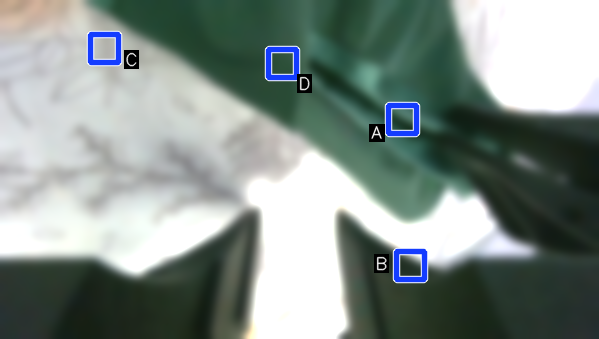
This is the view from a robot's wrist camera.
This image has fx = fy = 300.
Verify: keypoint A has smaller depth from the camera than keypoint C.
No
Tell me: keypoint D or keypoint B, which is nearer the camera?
Keypoint B
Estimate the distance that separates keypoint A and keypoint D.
Around 89 mm
